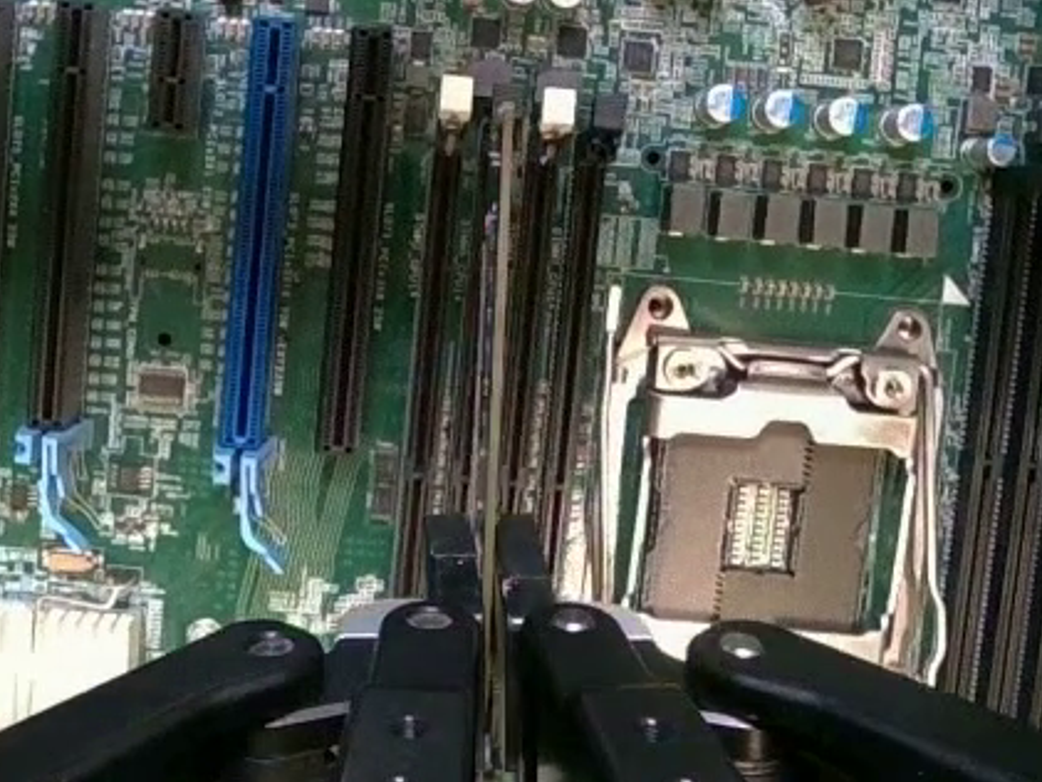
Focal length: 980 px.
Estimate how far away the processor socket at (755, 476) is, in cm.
21.4
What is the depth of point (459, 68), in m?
0.210
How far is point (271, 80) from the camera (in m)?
0.201
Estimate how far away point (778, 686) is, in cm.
9.6
